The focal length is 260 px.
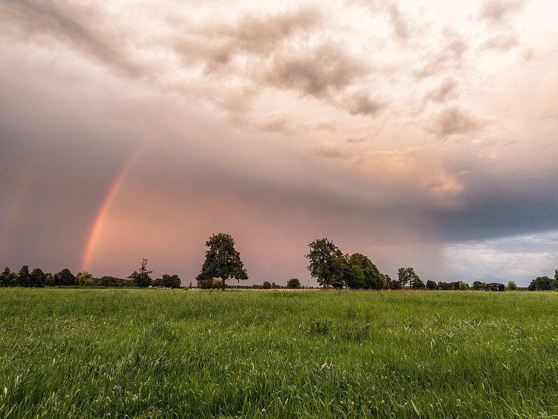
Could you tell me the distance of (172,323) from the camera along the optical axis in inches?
323

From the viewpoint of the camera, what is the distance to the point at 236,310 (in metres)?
11.9

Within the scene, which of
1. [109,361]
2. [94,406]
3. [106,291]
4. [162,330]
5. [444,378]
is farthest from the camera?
[106,291]

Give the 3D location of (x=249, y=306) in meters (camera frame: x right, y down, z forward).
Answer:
(-1.44, 4.90, 12.89)

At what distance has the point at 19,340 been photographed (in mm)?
5875

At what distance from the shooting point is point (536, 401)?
3049 mm

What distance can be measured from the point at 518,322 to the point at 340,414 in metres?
9.21

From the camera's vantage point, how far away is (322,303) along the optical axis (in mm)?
14098

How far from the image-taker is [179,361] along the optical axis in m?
4.88

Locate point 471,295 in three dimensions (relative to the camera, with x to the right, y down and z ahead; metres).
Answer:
(13.83, 6.36, 18.31)

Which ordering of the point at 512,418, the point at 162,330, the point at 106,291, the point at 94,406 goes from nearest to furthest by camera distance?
the point at 512,418, the point at 94,406, the point at 162,330, the point at 106,291

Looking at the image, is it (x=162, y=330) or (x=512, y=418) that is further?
(x=162, y=330)

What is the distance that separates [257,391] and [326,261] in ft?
185

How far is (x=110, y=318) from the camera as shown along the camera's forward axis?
9.37 m

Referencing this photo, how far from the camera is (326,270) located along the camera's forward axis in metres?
57.4

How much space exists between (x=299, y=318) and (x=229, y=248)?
4739cm

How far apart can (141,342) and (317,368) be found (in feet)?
12.4

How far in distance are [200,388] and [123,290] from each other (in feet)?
118

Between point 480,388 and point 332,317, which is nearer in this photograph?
point 480,388

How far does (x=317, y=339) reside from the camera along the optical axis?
667 cm

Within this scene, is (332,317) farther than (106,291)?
No

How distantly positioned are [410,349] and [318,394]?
2.98 metres

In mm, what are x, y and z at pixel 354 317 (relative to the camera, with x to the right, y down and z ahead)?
(3042, 4372, 10295)
